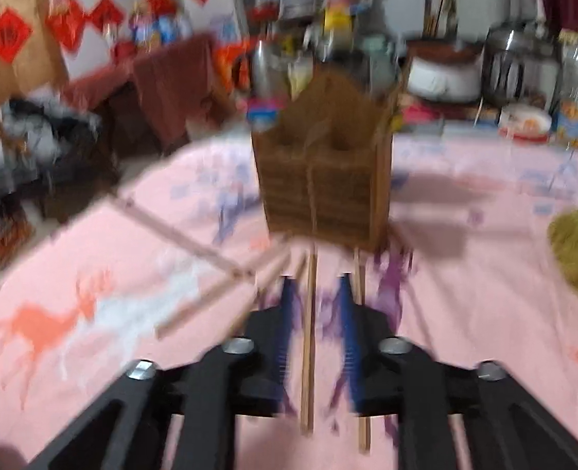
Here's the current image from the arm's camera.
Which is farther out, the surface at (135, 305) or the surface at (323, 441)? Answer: The surface at (135, 305).
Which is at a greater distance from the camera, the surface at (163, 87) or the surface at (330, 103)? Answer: The surface at (163, 87).
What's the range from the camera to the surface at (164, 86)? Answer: 165.7 centimeters.
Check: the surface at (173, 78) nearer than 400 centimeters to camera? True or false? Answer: True.
